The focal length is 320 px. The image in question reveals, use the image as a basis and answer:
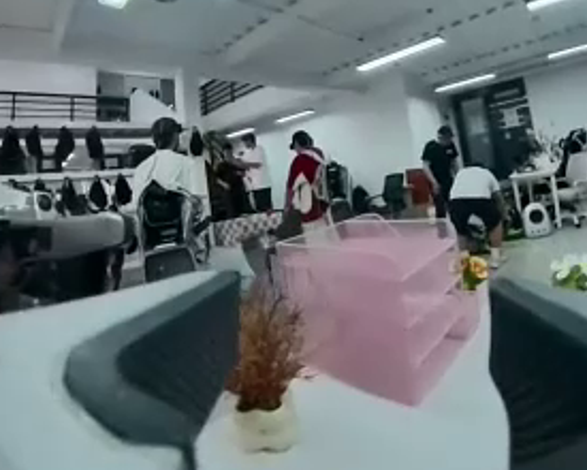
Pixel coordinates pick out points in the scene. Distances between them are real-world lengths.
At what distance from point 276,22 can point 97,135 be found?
6.665ft

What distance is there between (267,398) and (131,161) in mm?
3048

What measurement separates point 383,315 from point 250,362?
0.708 ft

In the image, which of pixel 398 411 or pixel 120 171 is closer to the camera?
pixel 398 411

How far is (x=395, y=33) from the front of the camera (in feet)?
11.171

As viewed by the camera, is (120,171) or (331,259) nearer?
(331,259)

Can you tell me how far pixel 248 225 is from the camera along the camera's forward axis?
3.821 m

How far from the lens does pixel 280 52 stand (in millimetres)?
3820

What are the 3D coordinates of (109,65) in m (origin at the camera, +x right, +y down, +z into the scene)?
(-2.092, -1.672, 3.070)

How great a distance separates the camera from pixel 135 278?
9.612 ft

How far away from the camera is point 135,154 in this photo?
3.001m

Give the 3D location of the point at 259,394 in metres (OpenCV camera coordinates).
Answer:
(-0.056, 0.241, 0.507)

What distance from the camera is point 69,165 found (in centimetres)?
265.6

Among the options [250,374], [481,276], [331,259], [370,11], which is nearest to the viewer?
[250,374]

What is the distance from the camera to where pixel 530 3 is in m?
1.944

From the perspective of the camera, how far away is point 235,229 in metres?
3.831

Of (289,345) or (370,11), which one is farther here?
(370,11)

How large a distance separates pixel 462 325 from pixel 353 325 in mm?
273

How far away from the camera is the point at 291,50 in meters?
3.790

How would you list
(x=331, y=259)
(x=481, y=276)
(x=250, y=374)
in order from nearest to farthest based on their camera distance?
(x=250, y=374) → (x=331, y=259) → (x=481, y=276)

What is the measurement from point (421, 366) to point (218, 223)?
141.88 inches

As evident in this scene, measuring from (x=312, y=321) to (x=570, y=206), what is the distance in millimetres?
4493

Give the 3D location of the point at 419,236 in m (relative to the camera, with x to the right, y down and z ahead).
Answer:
(0.265, 0.012, 0.671)
